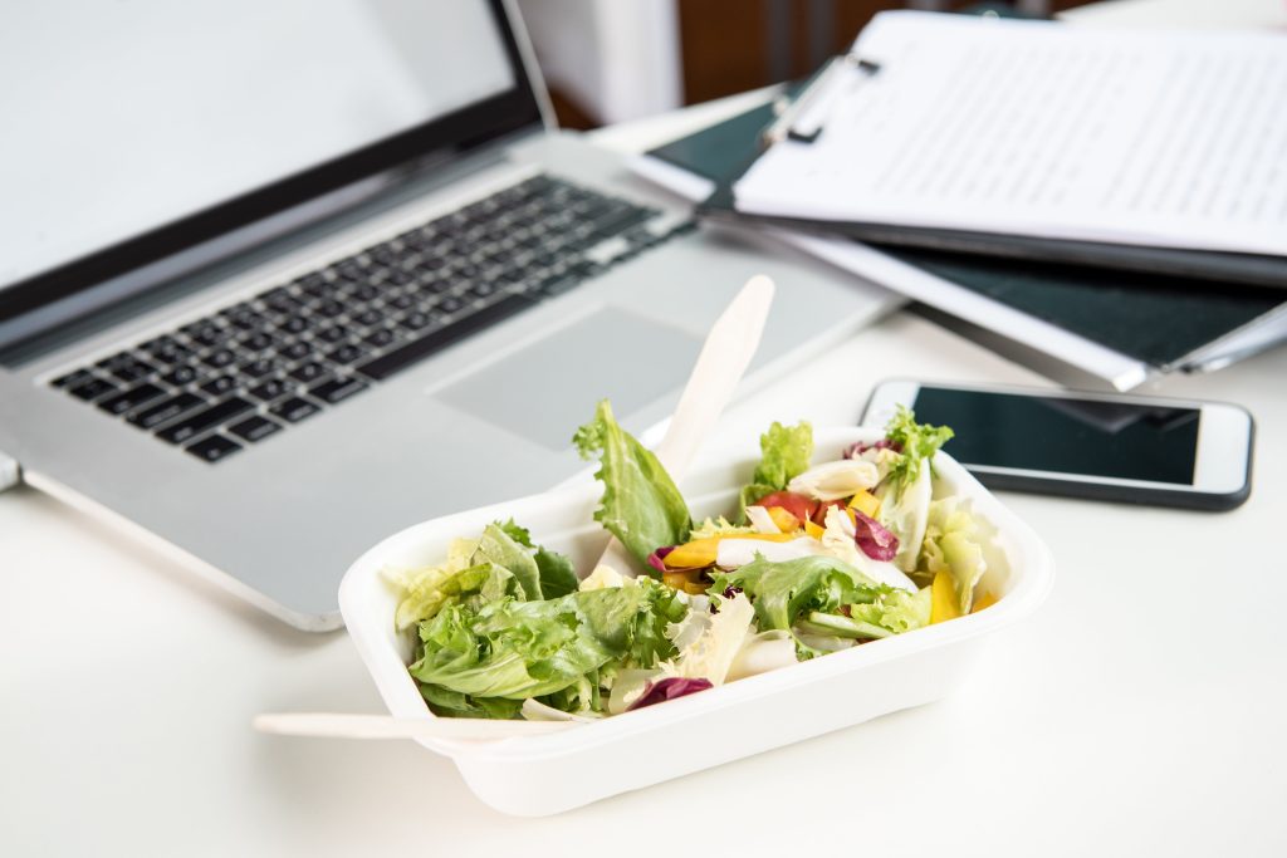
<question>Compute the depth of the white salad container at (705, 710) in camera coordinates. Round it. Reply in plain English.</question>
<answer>52 cm.</answer>
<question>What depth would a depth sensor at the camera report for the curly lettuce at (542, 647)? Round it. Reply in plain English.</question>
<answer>It's about 52 cm away.</answer>
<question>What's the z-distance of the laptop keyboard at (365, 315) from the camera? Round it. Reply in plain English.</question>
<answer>Looks like 77 cm.</answer>
